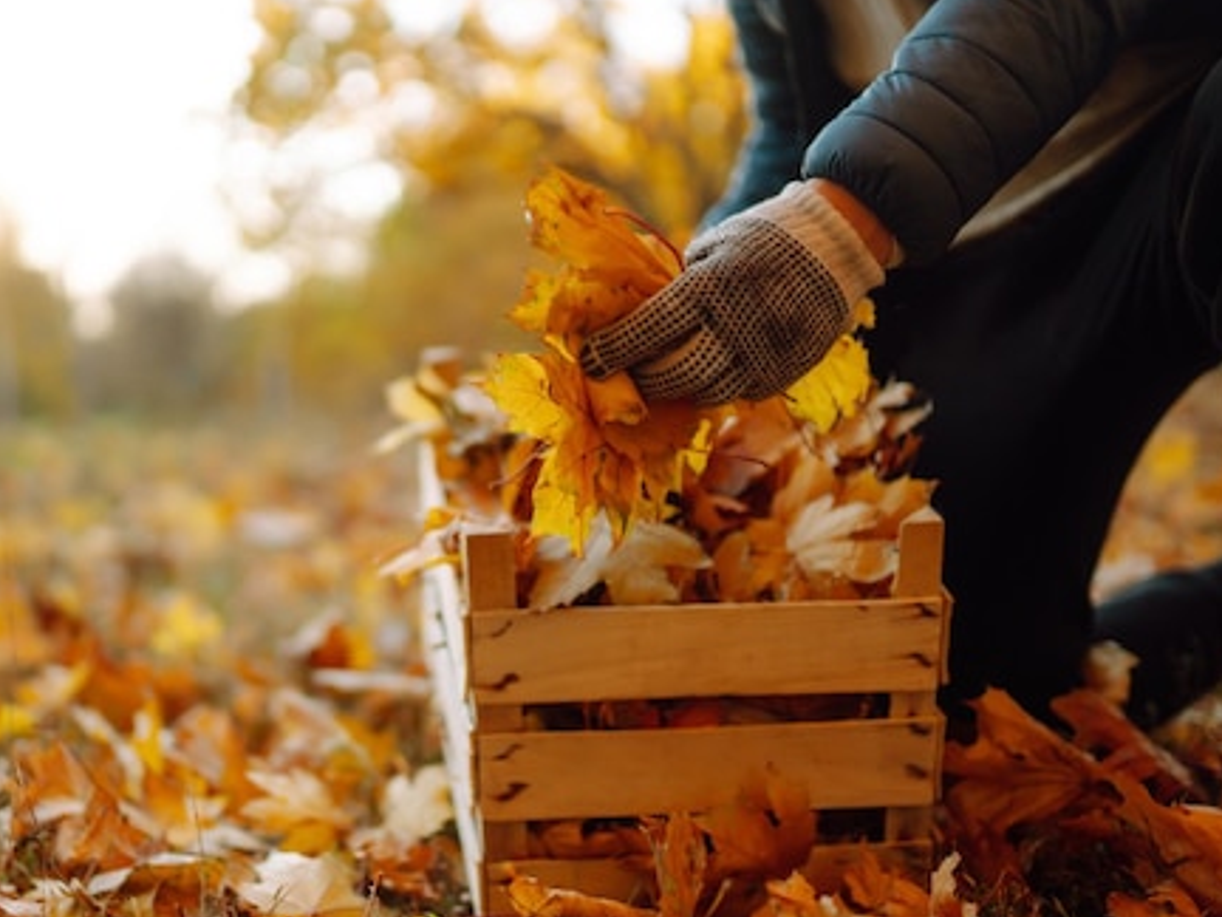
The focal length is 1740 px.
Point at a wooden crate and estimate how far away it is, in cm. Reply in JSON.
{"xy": [677, 663], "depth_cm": 109.2}
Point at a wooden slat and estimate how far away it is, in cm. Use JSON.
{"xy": [702, 768], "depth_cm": 111.5}
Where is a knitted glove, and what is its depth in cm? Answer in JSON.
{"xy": [745, 307], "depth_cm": 96.2}
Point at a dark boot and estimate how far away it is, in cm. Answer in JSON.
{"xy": [1186, 632], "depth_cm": 144.3}
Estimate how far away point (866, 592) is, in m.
1.123
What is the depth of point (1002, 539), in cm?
132.9
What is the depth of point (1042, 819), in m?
1.198
